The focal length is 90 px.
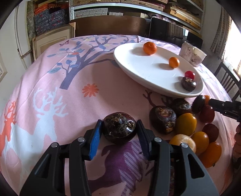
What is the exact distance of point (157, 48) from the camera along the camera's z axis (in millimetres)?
284

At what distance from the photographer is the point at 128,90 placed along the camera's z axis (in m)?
0.171

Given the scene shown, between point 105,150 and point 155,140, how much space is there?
65 millimetres

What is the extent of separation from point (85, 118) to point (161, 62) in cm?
26.1

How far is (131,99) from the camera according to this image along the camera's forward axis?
0.522 ft

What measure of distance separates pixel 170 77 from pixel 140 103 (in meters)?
0.124

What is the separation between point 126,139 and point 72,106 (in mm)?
102

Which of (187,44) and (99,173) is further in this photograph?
(187,44)

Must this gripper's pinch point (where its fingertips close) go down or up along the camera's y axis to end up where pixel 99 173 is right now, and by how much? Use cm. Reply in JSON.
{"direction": "down", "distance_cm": 5.6}

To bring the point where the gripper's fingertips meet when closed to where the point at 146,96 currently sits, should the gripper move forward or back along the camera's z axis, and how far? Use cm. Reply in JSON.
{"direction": "forward", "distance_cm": 3.5}

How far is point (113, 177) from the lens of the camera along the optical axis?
0.082 m

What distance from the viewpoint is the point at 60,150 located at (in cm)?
6.0

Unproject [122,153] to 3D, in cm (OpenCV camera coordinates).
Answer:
(0.4, 6.8, 10.4)

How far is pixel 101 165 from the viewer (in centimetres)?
9.2

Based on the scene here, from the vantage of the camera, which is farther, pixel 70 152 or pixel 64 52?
pixel 64 52

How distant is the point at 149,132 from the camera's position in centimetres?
9.1

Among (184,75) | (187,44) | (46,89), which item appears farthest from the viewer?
(187,44)

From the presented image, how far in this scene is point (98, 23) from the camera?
2.495 ft

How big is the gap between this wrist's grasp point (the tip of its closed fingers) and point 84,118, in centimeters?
5.3

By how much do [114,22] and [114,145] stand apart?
1.135 metres

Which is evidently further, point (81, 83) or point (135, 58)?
point (135, 58)

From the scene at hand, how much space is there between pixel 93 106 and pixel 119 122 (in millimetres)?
61

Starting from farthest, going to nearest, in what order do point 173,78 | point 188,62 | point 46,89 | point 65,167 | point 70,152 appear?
1. point 188,62
2. point 173,78
3. point 46,89
4. point 65,167
5. point 70,152

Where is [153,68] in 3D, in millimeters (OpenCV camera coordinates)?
(91, -80, 221)

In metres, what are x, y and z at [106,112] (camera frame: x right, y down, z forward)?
(-0.020, 0.020, 0.140)

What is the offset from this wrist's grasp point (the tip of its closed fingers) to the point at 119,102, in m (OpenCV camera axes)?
(0.001, -0.029, 0.022)

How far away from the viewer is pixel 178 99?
0.142 metres
